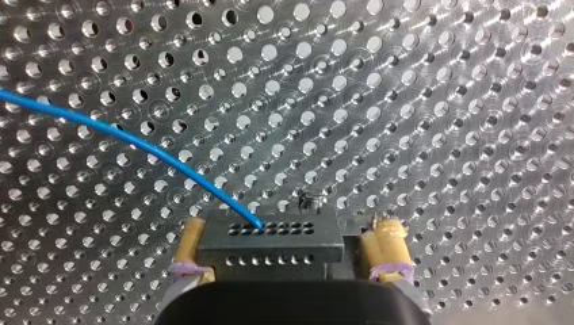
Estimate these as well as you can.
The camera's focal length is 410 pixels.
**Report the point-to-point distance between point (23, 122) and the perforated table at (440, 102).
Options: 0.57 m | 2.73 m | 0.26 m | 1.24 m**
0.26 m

**What's the distance from my viewpoint to the perforated table at (440, 102)?
Options: 0.25 m | 0.14 m**
0.25 m

**distance point (400, 71) and point (80, 241)
Options: 0.06 m | 0.12 m | 0.50 m | 0.24 m**
0.24 m

**Depth to point (80, 241), please.
Options: 0.09 m | 0.29 m | 0.16 m | 0.05 m**
0.29 m

**From the camera, how far is point (290, 187)?
Options: 0.27 m | 0.18 m | 0.08 m | 0.12 m**
0.27 m

**What is the depth value of point (23, 122)?
Options: 0.13 m | 0.03 m | 0.06 m | 0.26 m**
0.26 m

**How far into the scene is point (398, 94), counting from the camera?
Options: 0.09 m | 0.05 m | 0.25 m | 0.15 m**
0.25 m

